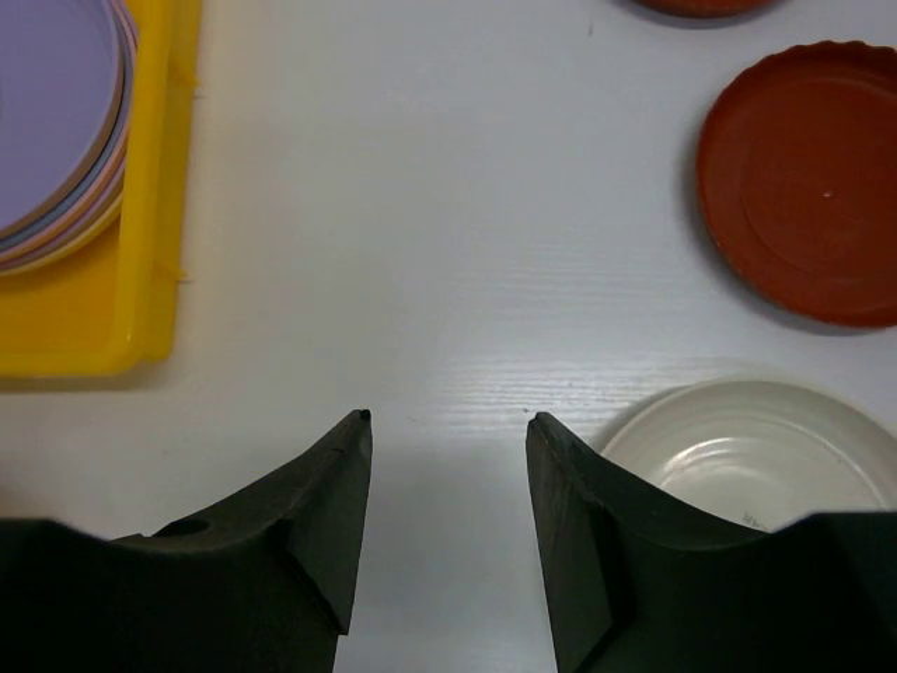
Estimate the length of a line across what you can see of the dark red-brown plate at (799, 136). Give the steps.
True span ≈ 15.9 cm
Edges: (796, 46), (796, 311)
Span in the image = 311 − 46 = 265 px
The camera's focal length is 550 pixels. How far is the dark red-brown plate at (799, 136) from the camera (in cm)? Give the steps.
Distance from the camera = focal length × true span ÷ span in the image = 550 × 15.9 ÷ 265 = 33.0 cm
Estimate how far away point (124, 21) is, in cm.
29.9
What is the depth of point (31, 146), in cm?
29.7
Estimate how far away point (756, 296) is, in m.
0.313
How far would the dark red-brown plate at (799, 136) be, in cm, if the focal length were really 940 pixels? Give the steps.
Distance from the camera = focal length × true span ÷ span in the image = 940 × 15.9 ÷ 265 = 56.4 cm
